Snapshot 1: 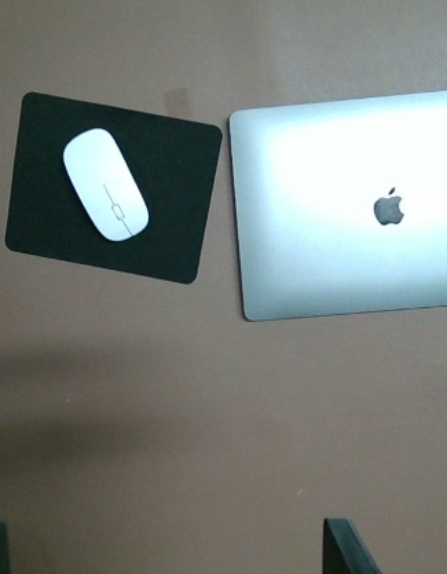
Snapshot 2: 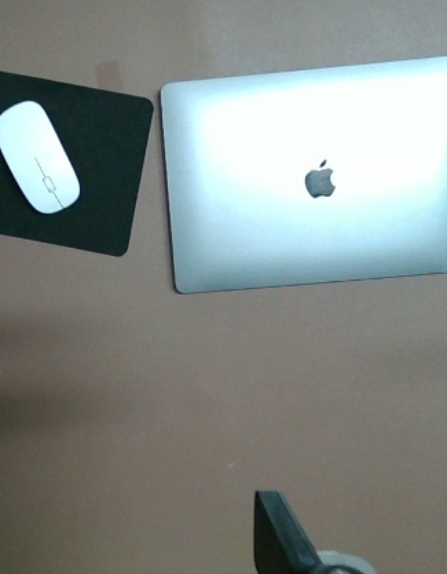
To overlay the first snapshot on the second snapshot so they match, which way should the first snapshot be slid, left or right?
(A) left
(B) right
A
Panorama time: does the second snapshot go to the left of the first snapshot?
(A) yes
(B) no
B
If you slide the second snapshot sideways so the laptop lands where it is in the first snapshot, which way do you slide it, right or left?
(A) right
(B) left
A
